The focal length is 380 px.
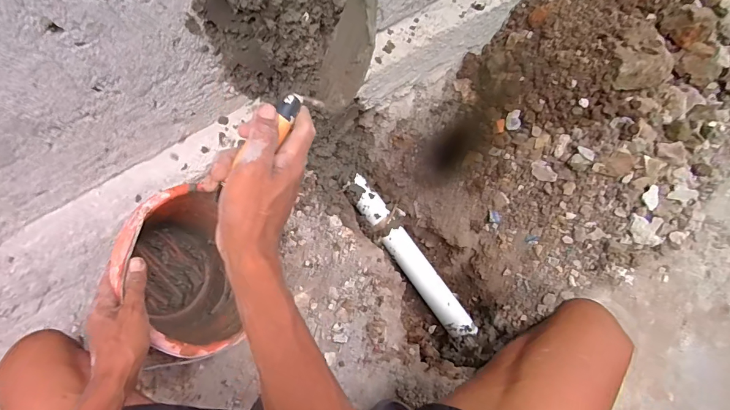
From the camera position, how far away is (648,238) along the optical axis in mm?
741

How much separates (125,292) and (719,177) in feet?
3.701

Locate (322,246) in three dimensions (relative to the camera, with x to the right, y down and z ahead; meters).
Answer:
(-0.086, 0.083, 0.757)

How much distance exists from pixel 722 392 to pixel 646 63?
0.615 meters

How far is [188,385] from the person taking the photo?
2.251 feet

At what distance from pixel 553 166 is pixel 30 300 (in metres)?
0.984

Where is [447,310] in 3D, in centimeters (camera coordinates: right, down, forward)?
(18.0, 23.0, 81.7)

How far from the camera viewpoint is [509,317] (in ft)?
2.622

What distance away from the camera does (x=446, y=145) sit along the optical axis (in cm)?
82.1

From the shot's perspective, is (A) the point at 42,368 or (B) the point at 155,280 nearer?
(A) the point at 42,368

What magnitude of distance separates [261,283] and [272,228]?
0.044 m

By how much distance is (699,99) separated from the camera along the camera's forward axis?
0.855 metres

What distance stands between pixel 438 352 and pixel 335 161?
1.529 feet

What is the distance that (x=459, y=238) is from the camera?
0.813 metres

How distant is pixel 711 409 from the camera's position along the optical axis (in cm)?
66.6

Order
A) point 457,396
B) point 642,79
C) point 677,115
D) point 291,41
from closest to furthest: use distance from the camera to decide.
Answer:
point 457,396
point 291,41
point 642,79
point 677,115

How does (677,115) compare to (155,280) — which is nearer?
(155,280)

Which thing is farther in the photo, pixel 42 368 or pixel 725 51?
pixel 725 51

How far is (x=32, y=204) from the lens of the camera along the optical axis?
1.856ft

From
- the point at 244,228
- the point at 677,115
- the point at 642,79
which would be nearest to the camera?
the point at 244,228

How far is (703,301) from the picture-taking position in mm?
723

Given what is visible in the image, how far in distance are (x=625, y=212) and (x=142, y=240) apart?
2.970ft

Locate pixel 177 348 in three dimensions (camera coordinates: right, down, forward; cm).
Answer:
(-24.7, 18.9, 49.6)
